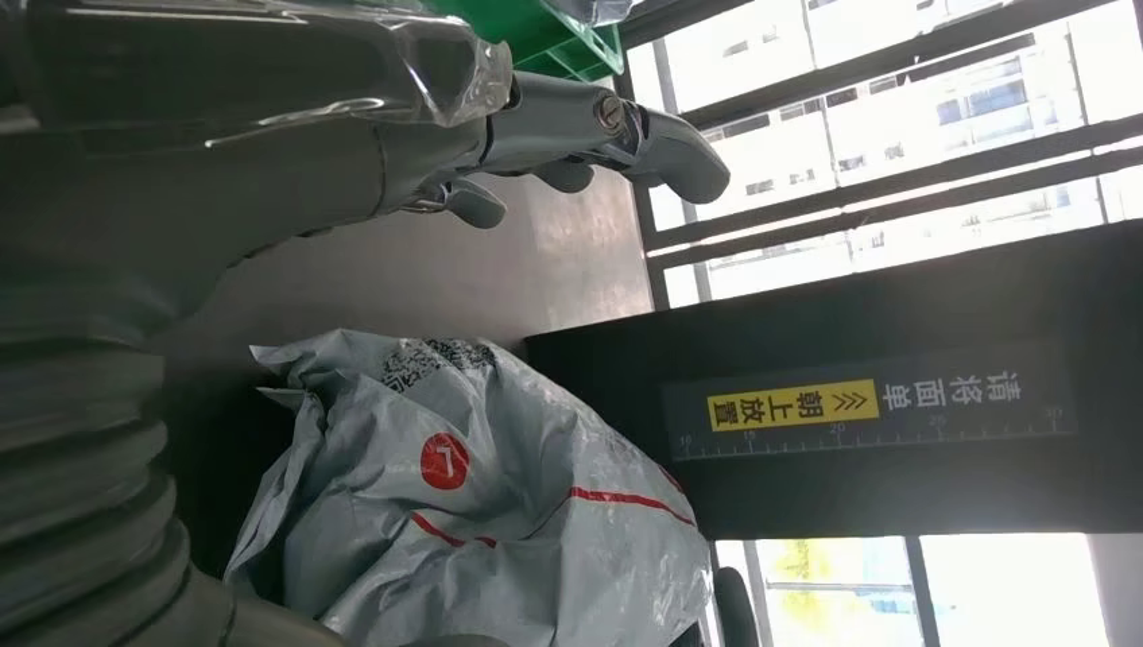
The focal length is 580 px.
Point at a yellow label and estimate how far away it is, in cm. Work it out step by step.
Pixel: (843, 401)
Opposite edges: (710, 415), (876, 398)
Apparent size = √((876 - 710)² + (415 - 398)²) = 167 px
Real size ≈ 9.3 cm
Depth = focal length × real size / apparent size = 580 × 9.3 / 167 = 32.3 cm
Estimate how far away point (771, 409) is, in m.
0.345
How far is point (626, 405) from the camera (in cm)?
38.3
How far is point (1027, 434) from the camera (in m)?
0.293
